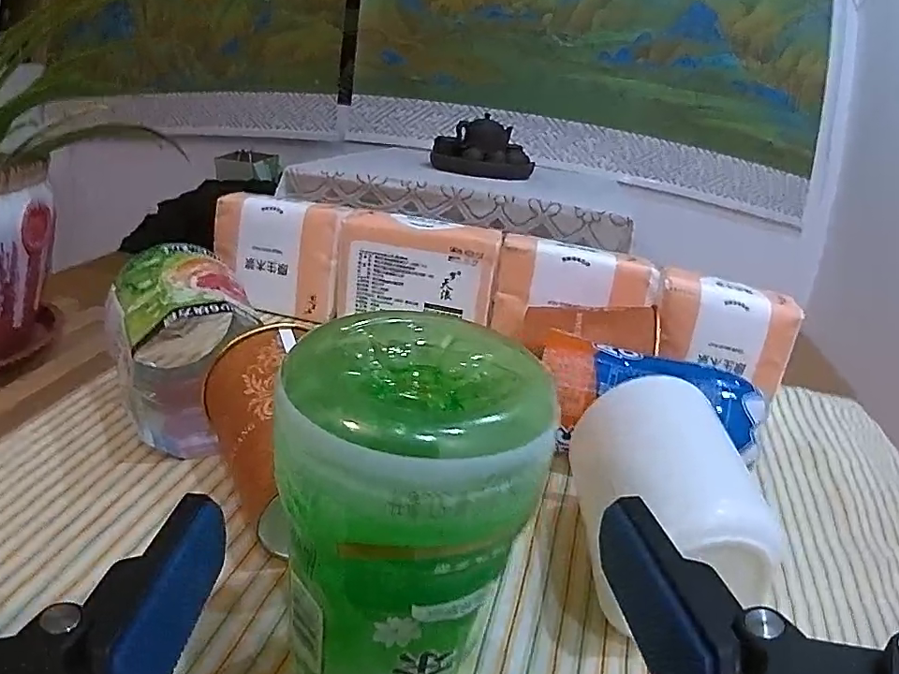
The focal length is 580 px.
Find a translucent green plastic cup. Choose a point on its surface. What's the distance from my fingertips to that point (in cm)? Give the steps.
Where the fingertips would meet: pixel (414, 506), depth ~ 12.9 cm
Translucent green plastic cup: pixel (409, 426), depth ~ 11.0 cm
Ahead = object depth - fingertip depth = 11.0 - 12.9 = -1.9 cm
Right of the fingertips ~ -0.1 cm
Down from the fingertips ~ -2.1 cm
Straight-line distance = sqrt(ahead**2 + right**2 + down**2) = sqrt((-1.9)**2 + (-0.1)**2 + (-2.1)**2) = 2.8 cm
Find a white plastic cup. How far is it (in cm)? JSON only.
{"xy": [649, 439], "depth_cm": 20.7}
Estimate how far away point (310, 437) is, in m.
0.11
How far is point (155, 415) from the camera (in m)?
0.25
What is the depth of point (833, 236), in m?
1.39
